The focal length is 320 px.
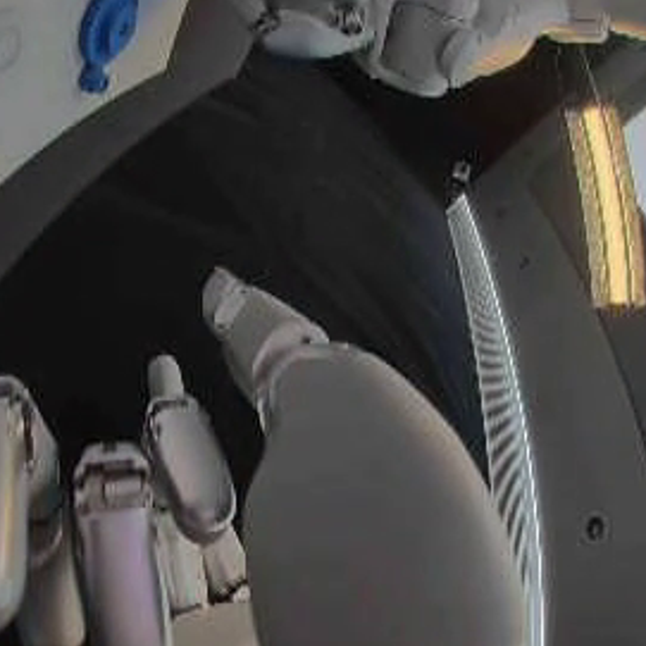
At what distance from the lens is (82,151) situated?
0.268 meters

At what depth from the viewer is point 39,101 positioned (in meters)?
0.161

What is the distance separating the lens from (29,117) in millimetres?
159

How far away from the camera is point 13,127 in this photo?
0.146 metres

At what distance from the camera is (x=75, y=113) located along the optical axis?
21.3 cm

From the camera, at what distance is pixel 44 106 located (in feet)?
0.554

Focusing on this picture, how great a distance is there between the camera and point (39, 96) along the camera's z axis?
0.522 ft
